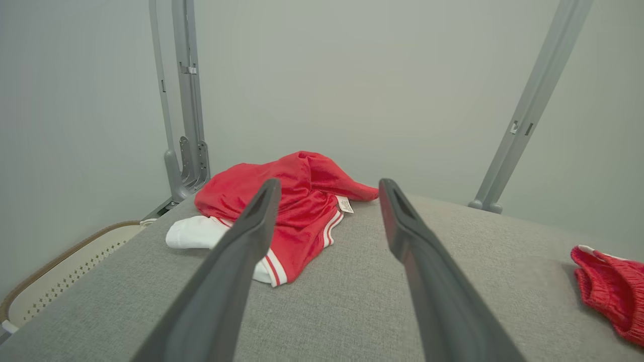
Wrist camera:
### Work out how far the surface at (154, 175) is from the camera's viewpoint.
The z-distance from the camera to the surface at (154, 175) is 75.3 cm.

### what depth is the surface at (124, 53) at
Seen from the camera, the surface at (124, 53) lies at a depth of 57.2 cm.

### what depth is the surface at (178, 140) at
The camera sees the surface at (178, 140) at a depth of 85.6 cm.

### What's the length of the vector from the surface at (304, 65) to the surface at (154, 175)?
distance from the surface at (304, 65) to the surface at (154, 175) is roughly 57.2 cm

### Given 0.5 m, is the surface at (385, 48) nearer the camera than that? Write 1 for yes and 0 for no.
0

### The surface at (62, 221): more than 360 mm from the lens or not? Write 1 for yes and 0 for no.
1

